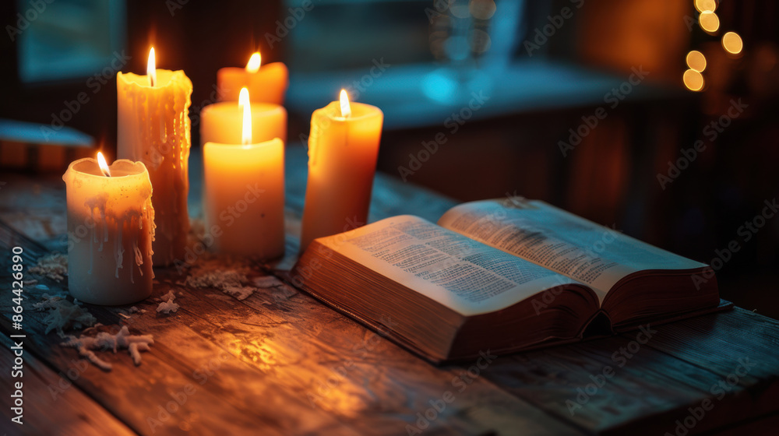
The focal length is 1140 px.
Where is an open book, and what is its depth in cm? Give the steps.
Location: (498, 280)
Opposite edges: (290, 274), (713, 283)
Apparent size = √((713 − 290)² + (283 − 274)²) = 423 px
Actual size ≈ 29.0 cm
Distance = focal length × actual size / apparent size = 1140 × 29.0 / 423 = 78.2 cm
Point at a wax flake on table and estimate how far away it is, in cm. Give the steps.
Location: (110, 344)
Opposite edges: (62, 346), (153, 342)
Apparent size = √((153 − 62)² + (346 − 342)²) = 91 px
Actual size ≈ 5.8 cm
Distance = focal length × actual size / apparent size = 1140 × 5.8 / 91 = 72.7 cm
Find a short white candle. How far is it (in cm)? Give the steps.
Location: (109, 231)
Opposite edges: (109, 167), (112, 303)
Apparent size = √((112 − 109)² + (303 − 167)²) = 136 px
Actual size ≈ 9.1 cm
Distance = focal length × actual size / apparent size = 1140 × 9.1 / 136 = 76.3 cm
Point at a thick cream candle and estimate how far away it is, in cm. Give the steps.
Location: (160, 148)
Opposite edges: (152, 50), (175, 258)
Apparent size = √((175 − 152)² + (258 − 50)²) = 209 px
Actual size ≈ 15.3 cm
Distance = focal length × actual size / apparent size = 1140 × 15.3 / 209 = 83.5 cm
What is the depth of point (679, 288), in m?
0.80
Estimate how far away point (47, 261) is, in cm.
84.3
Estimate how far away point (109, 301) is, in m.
0.78
